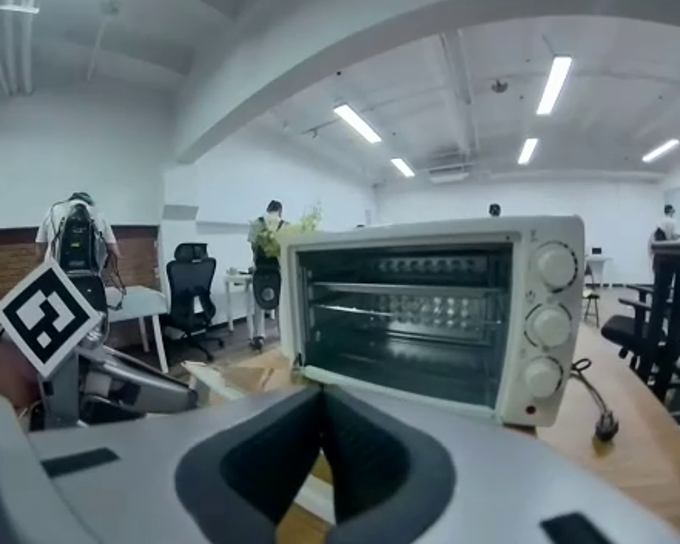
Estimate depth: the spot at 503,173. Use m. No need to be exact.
4.58 meters

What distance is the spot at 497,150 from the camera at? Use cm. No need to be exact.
445 centimeters

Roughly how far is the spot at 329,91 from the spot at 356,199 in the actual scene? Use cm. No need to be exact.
275 centimeters

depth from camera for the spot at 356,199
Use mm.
5401 millimeters

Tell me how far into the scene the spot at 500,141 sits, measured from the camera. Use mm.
4265 millimeters

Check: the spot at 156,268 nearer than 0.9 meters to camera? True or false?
false

